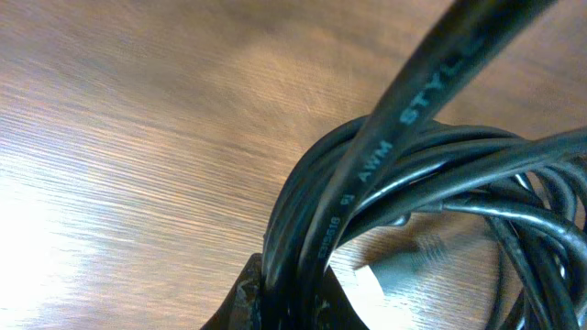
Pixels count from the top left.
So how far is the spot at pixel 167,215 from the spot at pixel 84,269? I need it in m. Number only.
0.054
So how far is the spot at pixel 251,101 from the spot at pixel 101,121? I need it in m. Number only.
0.076
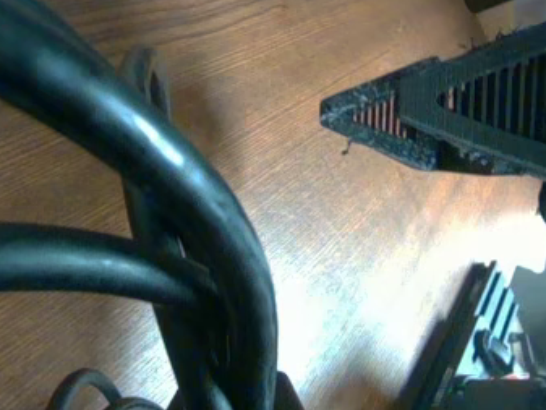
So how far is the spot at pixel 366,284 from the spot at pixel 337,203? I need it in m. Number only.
0.068
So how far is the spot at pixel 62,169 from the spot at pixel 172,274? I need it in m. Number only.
0.213
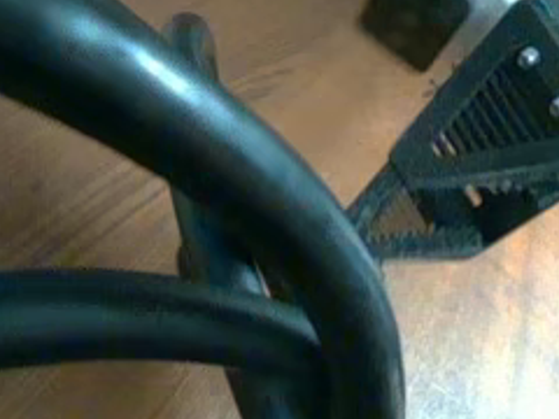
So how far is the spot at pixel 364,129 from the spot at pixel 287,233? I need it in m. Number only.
0.544
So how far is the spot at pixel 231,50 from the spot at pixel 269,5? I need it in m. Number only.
0.096
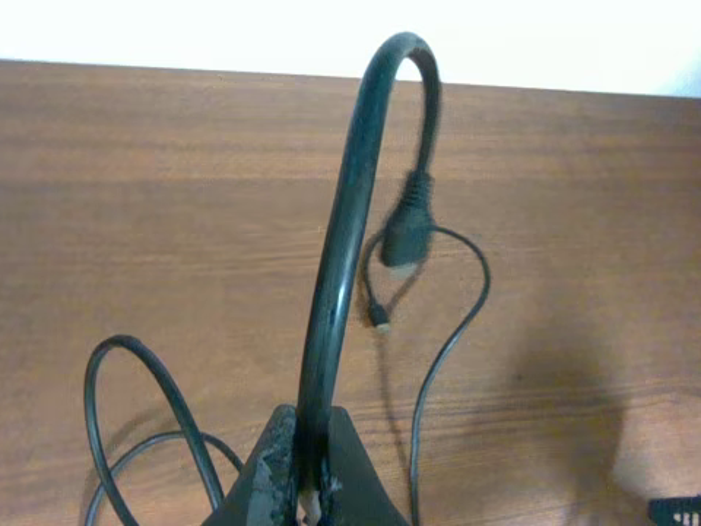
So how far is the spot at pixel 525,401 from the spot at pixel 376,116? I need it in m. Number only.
0.436
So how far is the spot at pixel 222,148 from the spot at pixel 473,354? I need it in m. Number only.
0.327
